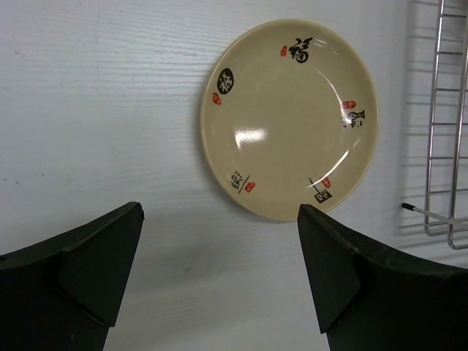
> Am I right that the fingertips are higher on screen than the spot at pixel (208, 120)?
no
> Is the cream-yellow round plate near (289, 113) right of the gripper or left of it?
right
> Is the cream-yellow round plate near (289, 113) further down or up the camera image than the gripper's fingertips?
up
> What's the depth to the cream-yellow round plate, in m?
0.230 meters
